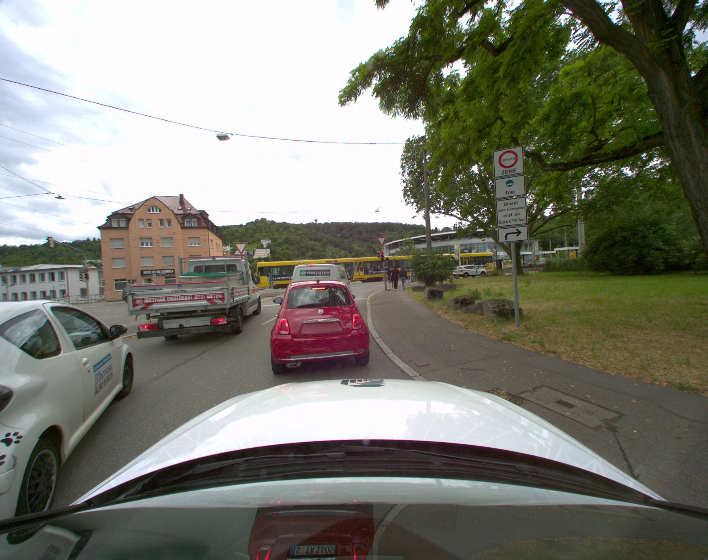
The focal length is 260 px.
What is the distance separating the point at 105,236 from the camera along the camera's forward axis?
141ft

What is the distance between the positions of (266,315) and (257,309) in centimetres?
49

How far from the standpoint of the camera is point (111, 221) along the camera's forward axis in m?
43.4

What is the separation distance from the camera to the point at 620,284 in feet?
39.1

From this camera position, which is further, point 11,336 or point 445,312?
point 445,312

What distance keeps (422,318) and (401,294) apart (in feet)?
22.9

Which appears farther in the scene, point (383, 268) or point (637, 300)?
point (383, 268)

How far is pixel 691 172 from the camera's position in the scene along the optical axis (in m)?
4.10

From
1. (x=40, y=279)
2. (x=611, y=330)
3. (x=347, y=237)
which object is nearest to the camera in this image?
(x=611, y=330)

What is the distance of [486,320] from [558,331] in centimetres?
152

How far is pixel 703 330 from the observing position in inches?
176

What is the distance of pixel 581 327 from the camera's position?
5.37m

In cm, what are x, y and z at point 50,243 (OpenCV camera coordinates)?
(-2694, -303, 2315)

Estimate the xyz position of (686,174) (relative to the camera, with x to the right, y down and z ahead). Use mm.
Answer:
(5132, -1598, 4148)

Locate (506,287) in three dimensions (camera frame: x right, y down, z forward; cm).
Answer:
(764, 47, 1368)

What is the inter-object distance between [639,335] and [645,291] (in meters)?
6.88

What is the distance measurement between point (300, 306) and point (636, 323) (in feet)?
21.3

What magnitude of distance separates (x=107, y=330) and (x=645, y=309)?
10.3 m

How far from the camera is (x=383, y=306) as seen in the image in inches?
433

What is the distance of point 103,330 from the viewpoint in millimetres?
3203

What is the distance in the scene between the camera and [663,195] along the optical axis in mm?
16467

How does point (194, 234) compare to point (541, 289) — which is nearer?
point (541, 289)

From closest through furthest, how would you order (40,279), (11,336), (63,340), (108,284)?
(11,336), (63,340), (108,284), (40,279)
